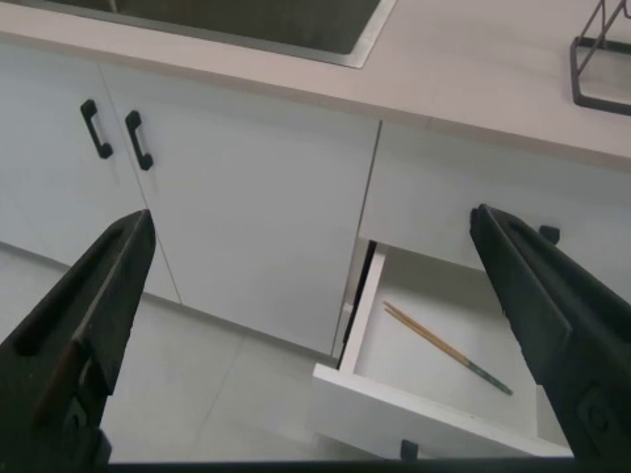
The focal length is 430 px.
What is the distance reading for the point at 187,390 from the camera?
3.378ft

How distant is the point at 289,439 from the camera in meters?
0.986

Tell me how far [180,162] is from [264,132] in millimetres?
174

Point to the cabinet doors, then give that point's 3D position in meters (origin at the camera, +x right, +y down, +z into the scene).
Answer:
(246, 197), at (-0.112, -0.062, 0.688)

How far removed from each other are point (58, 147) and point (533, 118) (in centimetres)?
73.3

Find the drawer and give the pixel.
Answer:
[358,315]

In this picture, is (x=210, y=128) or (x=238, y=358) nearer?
(x=210, y=128)

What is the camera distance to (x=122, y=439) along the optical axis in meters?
0.955

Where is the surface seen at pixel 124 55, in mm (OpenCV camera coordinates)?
(-245, -230, 540)

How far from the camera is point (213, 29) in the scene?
592 mm

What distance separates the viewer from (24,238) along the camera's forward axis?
3.440 feet

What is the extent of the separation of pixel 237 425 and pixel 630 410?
1.030 meters

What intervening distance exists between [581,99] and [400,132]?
19.9cm

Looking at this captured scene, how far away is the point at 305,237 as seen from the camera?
716 mm

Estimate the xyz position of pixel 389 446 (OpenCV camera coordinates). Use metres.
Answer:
(0.103, 0.296, 0.625)

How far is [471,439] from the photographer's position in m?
0.530

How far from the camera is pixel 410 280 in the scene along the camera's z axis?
0.845 meters

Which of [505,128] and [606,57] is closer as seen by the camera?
[505,128]

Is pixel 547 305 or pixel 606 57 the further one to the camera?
pixel 606 57
